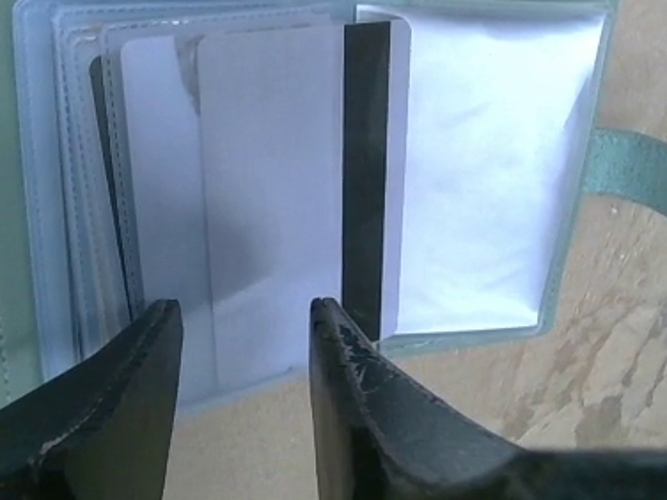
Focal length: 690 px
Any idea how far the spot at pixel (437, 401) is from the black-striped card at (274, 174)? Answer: 7.8 centimetres
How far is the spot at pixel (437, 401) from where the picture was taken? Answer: 9.3 centimetres
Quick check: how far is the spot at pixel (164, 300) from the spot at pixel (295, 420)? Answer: 8.0 centimetres
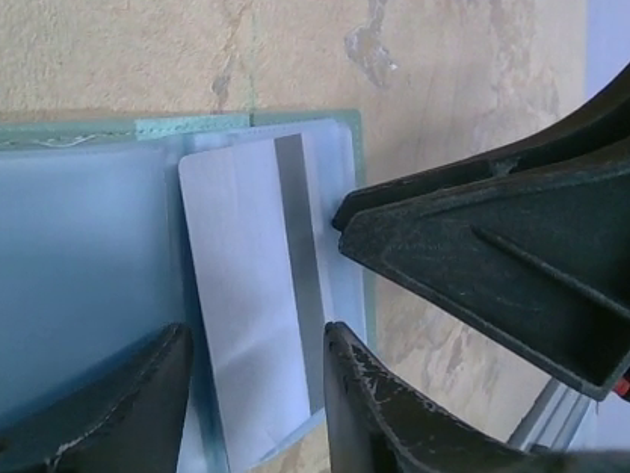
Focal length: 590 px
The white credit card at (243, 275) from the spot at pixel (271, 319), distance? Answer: 1.8 centimetres
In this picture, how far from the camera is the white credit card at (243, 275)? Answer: 15.7 centimetres
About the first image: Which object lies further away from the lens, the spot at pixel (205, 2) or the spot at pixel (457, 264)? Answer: the spot at pixel (457, 264)
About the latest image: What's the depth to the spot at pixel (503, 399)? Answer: 38.9 centimetres
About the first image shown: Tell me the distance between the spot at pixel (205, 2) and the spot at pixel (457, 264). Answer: 9.5 centimetres
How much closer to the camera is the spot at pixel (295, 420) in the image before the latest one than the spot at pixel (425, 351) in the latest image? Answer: 7.6 centimetres
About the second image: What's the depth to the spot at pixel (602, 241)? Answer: 15.7 centimetres
